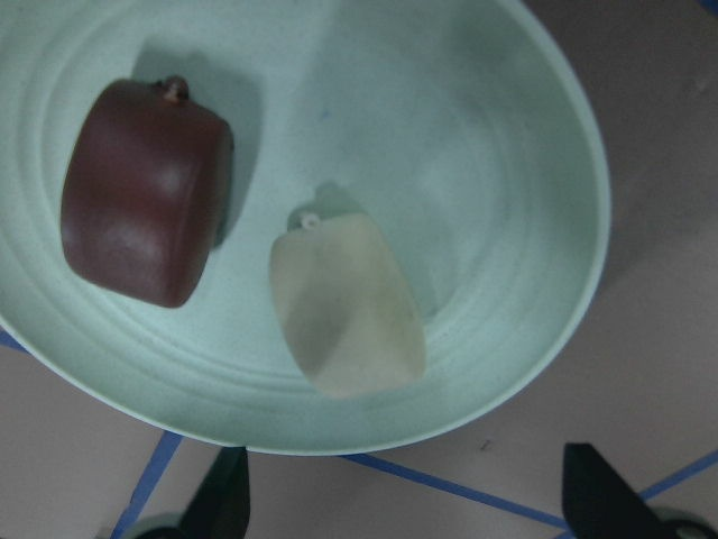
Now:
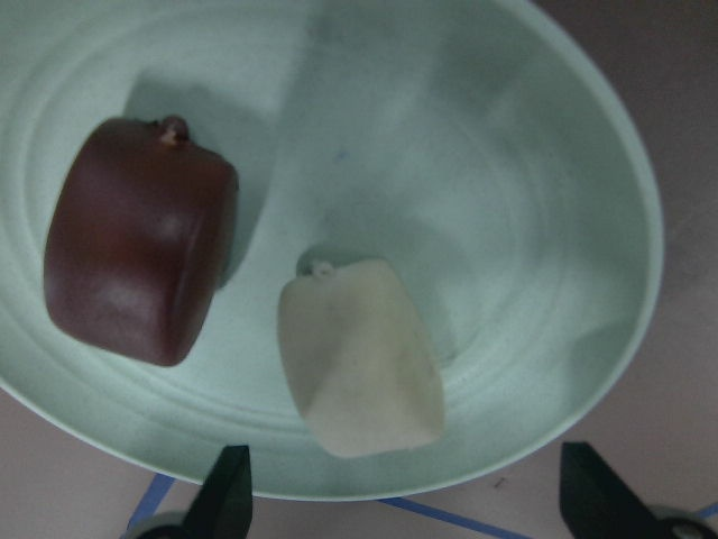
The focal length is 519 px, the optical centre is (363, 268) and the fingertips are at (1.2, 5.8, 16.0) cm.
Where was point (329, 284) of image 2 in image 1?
[316, 234]
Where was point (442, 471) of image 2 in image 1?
[427, 422]
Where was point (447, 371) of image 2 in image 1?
[429, 326]
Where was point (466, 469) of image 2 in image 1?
[448, 420]
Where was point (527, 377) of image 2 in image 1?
[502, 328]
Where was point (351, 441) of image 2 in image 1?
[337, 376]
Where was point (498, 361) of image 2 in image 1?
[475, 314]
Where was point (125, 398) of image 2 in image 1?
[130, 356]
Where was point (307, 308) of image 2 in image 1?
[296, 251]
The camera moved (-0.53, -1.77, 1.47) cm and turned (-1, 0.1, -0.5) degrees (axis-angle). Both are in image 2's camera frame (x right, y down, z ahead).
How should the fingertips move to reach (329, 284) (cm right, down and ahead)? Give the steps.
Same point in image 1: (316, 234)
Lens distortion: small
Corrected for the turn = (316, 234) rotated by (1, -0.1, 0.5) degrees = (315, 224)
Disparity in y = 224 - 284 = -60 px
Pixels from centre = 224 - 268 = -44 px
Depth = (focal length · move down - pixels from centre · move ahead) / disparity = (519 · (-1.77) - (-44) · 1.47) / (-60) = (-918.63 - (-64.68)) / (-60) = -853.95 / (-60) = 14.2 cm
Right of the camera = (x - centre x) · depth / focal length = (329 - 363) · 14.2 / 519 = -0.9 cm
Down from the camera = (y - centre y) · depth / focal length = (284 - 268) · 14.2 / 519 = 0.4 cm
Offset = (right, down, depth) - fingertips = (-0.9, 0.4, 14.2) - (1.2, 5.8, 16.0) = (-2.1, -5.4, -1.8) cm
Between the fingers? no
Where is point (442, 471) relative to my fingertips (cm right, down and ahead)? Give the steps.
Same point in image 1: (427, 422)
Lens distortion: small
Corrected for the turn = (427, 422) rotated by (1, -0.1, 0.5) degrees = (424, 413)
Disparity in y = 413 - 471 = -58 px
Pixels from centre = 413 - 268 = 145 px
Depth = (focal length · move down - pixels from centre · move ahead) / disparity = (519 · (-1.77) - 145 · 1.47) / (-58) = (-918.63 - 213.15) / (-58) = -1131.78 / (-58) = 19.5 cm
Right of the camera = (x - centre x) · depth / focal length = (442 - 363) · 19.5 / 519 = 3.0 cm
Down from the camera = (y - centre y) · depth / focal length = (471 - 268) · 19.5 / 519 = 7.6 cm
Offset = (right, down, depth) - fingertips = (3.0, 7.6, 19.5) - (1.2, 5.8, 16.0) = (1.8, 1.8, 3.5) cm
Between the fingers? no
